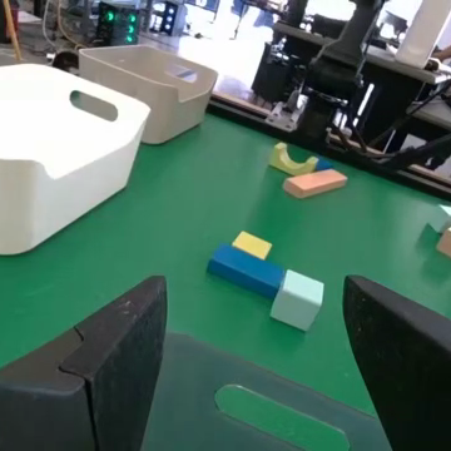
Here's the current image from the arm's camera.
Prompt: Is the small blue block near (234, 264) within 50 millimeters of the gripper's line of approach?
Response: no

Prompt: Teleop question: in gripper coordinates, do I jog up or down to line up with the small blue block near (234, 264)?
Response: down

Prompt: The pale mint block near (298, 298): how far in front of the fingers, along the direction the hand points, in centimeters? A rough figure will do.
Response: 17 centimeters

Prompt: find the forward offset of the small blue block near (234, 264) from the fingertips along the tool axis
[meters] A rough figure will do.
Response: 0.21 meters

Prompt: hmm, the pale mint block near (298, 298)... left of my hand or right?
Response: right

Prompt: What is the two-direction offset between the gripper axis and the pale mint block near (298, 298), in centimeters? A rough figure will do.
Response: right: 5 centimeters / down: 9 centimeters

